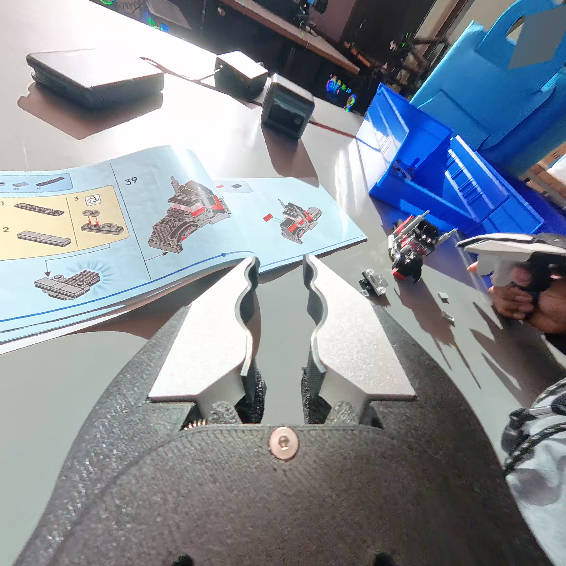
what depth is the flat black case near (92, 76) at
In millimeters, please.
236

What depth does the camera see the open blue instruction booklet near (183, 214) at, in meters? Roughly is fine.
0.18

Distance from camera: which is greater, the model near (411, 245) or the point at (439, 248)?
point at (439, 248)

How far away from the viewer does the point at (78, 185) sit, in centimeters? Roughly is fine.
18

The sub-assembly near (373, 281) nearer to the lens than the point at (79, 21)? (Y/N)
Y

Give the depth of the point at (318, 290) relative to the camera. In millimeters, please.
102

